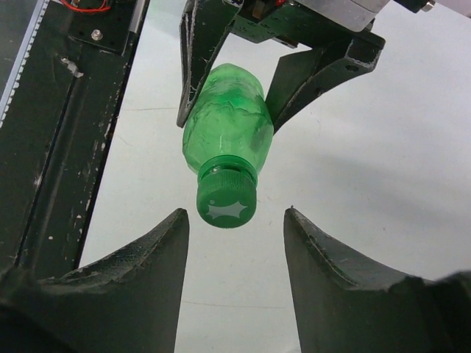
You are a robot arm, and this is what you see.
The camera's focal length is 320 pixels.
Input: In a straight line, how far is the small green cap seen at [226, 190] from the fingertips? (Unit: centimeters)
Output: 1.2 cm
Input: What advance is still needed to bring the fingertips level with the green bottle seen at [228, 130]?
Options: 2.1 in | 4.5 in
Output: 2.1 in
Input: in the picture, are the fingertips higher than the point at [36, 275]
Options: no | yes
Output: yes
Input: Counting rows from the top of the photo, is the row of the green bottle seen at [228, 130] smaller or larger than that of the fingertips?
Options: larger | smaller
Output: smaller
